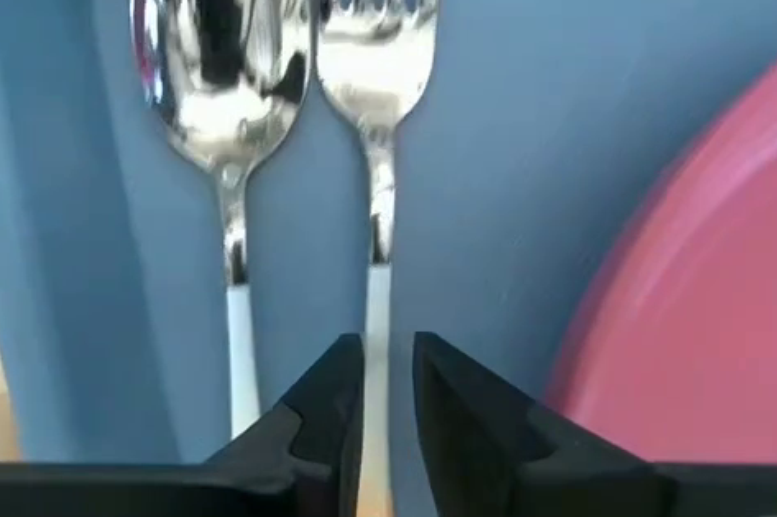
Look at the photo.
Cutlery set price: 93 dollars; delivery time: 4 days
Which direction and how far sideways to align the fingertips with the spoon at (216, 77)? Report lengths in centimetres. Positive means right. -3.2
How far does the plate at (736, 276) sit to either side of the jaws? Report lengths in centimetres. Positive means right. 8.3
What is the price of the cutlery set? The cutlery set costs 93 dollars.
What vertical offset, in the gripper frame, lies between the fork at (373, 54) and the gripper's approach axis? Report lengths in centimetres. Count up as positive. 5.9
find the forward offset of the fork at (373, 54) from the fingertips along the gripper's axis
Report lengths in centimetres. 1.9
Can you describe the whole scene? A shiny metal spoon and fork with pale handles lie side by side on a blue surface. Part of a pink object with a rounded edge is on the right. Two black gripper fingers reach in from the bottom, on either side of the fork's handle.
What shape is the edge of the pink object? Its visible edge is curved.
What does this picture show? It shows a close-up view of a spoon, a fork and part of a pink object on a blue surface, with black gripper fingers at the bottom.
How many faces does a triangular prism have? Five faces
